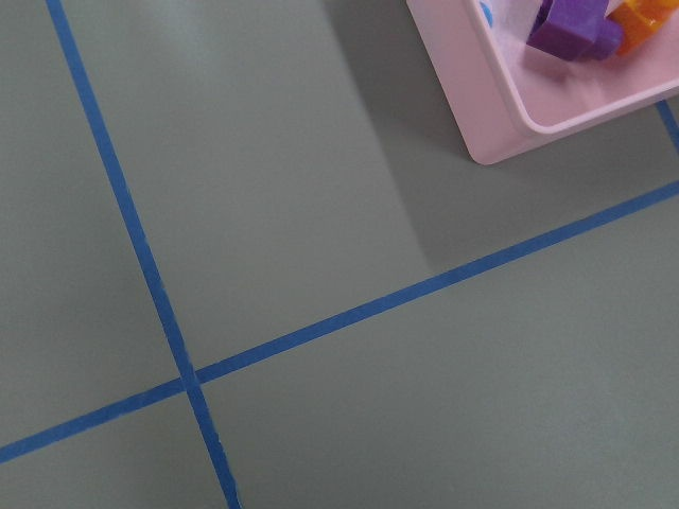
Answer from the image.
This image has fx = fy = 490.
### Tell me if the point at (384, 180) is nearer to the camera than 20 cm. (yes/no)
no

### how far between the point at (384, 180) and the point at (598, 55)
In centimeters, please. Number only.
18.1

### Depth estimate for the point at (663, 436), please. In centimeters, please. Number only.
35.8

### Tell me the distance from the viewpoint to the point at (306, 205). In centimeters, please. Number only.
35.4

